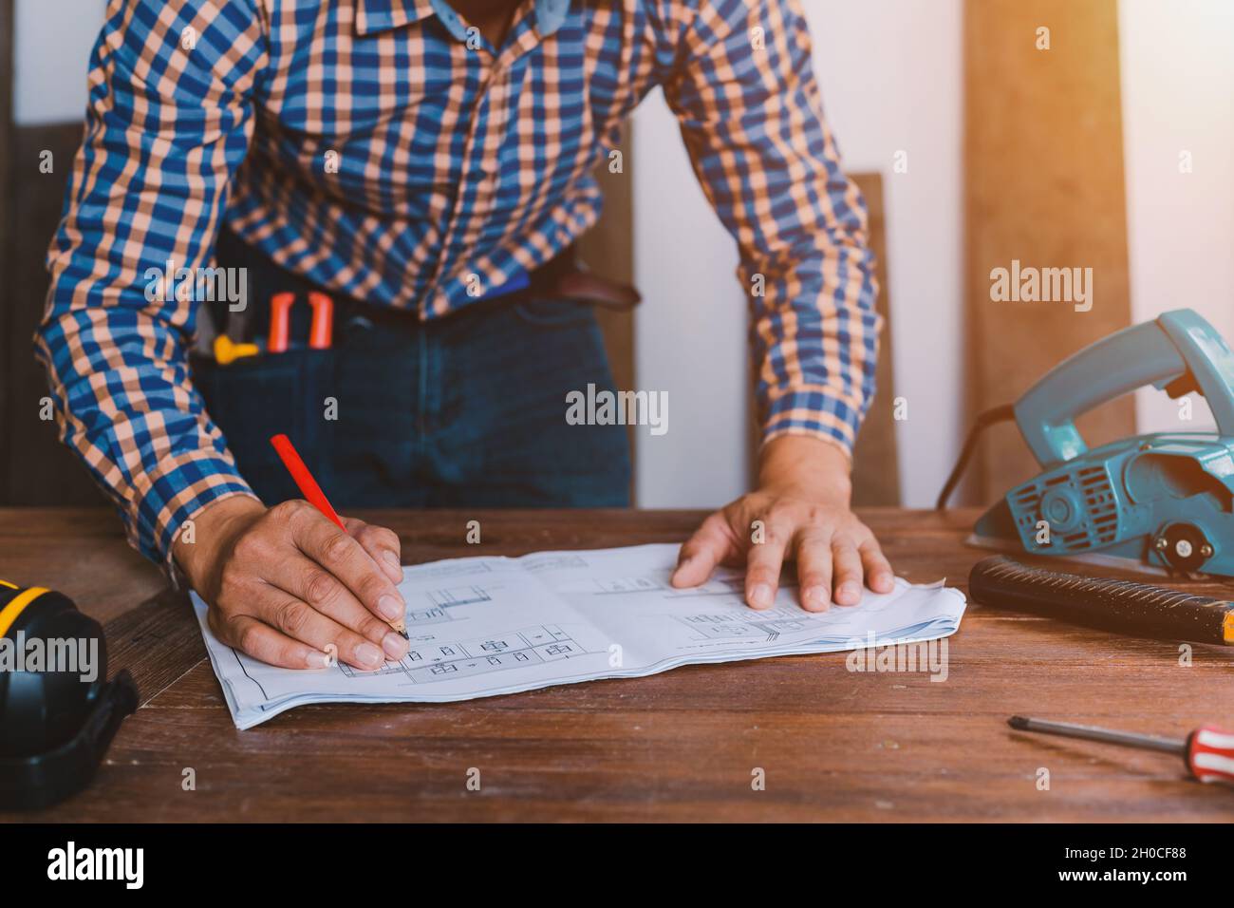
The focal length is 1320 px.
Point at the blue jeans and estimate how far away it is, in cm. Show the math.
Pixel: (420, 402)
Edges: (194, 372), (624, 427)
Size in the image = sqrt((624 - 194)^2 + (427 - 372)^2) = 434 px
Real size: about 37.8 cm
Distance from the camera = focal length * real size / size in the image = 1320 * 37.8 / 434 = 115.0 cm
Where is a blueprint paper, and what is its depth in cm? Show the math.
Pixel: (575, 630)
Edges: (211, 661), (963, 599)
Size in the image = sqrt((963 - 211)^2 + (661 - 599)^2) = 755 px
Real size: about 42.7 cm
Distance from the camera = focal length * real size / size in the image = 1320 * 42.7 / 755 = 74.7 cm
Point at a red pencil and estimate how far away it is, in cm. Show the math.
Pixel: (315, 493)
Edges: (275, 436), (406, 633)
Size in the image = sqrt((406 - 275)^2 + (633 - 436)^2) = 237 px
Real size: about 14.2 cm
Distance from the camera = focal length * real size / size in the image = 1320 * 14.2 / 237 = 79.1 cm
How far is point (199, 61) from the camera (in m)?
0.878
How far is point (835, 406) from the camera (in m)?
1.005
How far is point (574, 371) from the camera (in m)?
1.202
